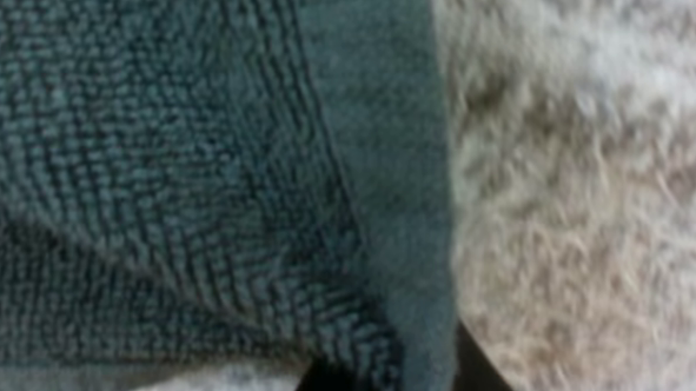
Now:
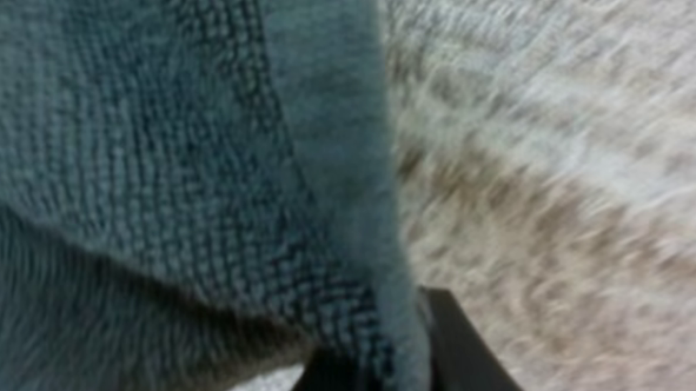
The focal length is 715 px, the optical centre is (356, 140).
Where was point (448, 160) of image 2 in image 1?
[546, 92]
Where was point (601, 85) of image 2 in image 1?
out of view
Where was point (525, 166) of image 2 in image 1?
[659, 98]
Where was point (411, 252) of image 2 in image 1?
[486, 212]
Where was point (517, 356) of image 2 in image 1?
[618, 334]
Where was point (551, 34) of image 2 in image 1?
out of view
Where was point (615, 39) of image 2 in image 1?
out of view
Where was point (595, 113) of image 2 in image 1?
out of view
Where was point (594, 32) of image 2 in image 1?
out of view
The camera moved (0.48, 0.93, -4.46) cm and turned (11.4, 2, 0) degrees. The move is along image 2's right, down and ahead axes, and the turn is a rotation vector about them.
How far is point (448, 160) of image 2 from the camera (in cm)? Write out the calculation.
Same point in image 1: (546, 92)
Lens distortion: small
With the camera's turn undone = (546, 92) rotated by (-11.4, -2, 0) degrees = (521, 235)
Disparity in y = 235 − 160 = 75 px
Pixels from centre = 235 − 140 = 95 px
Depth = (focal length × move down − pixels from centre × move ahead) / disparity = (715 × 0.93 − 95 × (-4.46)) / 75 = (664.95 − (-423.7)) / 75 = 1088.65 / 75 = 14.5 cm
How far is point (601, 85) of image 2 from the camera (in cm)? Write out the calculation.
Same point in image 1: out of view, so can't triangulate
Depth ≈ 14.5 cm
